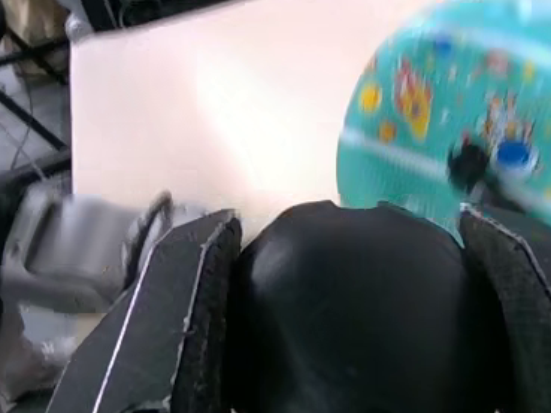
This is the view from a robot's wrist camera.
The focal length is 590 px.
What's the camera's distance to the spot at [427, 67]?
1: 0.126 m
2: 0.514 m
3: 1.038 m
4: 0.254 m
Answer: 4
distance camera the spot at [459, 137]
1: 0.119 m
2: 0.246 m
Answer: 2
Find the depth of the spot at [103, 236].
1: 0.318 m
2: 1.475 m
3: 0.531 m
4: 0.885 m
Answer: 1
